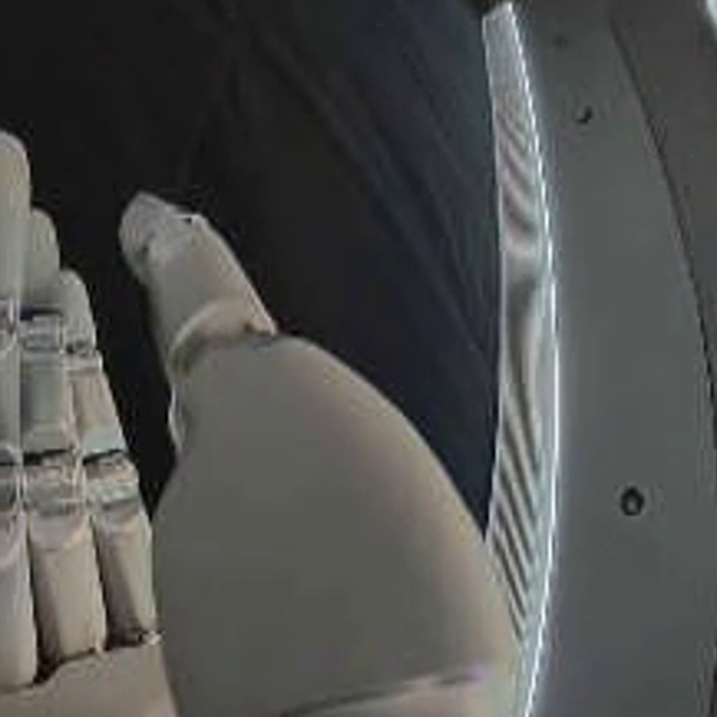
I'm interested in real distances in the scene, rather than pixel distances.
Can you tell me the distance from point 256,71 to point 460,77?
1601mm

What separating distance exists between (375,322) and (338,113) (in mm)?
450

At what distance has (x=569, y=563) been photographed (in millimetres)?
1622

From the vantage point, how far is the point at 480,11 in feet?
9.403

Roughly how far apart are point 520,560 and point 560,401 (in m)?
0.529

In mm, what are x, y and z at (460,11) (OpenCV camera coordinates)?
(726, -1605, 2449)

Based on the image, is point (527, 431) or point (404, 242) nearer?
point (404, 242)

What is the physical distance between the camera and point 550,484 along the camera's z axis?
5.733ft

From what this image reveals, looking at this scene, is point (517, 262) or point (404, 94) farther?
point (517, 262)

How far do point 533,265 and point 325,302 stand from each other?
1.450 metres

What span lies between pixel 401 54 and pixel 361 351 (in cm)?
100.3

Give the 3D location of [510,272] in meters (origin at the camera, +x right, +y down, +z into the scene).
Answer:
(0.748, -0.324, 2.184)

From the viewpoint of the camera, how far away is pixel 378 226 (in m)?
1.257

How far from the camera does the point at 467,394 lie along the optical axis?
170.0cm

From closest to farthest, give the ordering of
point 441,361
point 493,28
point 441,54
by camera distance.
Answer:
point 441,361, point 441,54, point 493,28

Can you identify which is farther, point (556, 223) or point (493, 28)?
point (493, 28)

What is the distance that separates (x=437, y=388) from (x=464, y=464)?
0.302 metres

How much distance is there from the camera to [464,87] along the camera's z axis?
7.150 ft

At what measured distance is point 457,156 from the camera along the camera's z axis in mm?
1903

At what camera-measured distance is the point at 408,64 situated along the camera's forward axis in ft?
5.283

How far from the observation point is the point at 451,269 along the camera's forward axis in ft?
5.481

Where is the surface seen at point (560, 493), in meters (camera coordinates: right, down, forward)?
(0.820, 0.403, 1.733)

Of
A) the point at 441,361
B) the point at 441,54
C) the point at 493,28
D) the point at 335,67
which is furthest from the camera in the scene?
the point at 493,28
